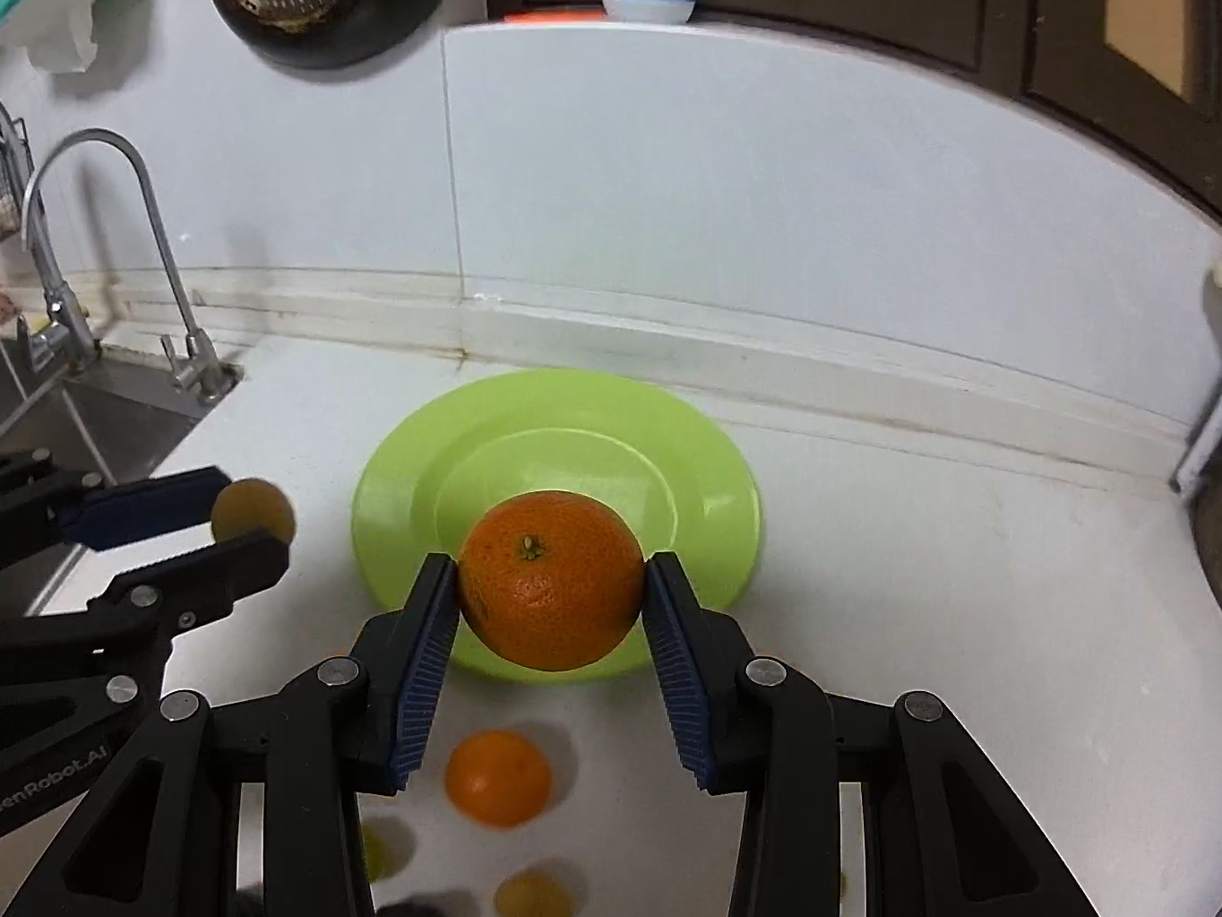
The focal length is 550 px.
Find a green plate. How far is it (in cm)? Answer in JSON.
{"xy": [623, 443], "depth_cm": 33.7}
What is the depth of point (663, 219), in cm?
33.5
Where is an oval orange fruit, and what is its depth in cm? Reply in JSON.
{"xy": [549, 568], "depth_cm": 10.4}
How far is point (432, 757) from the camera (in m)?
0.197
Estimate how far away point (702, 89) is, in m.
0.274
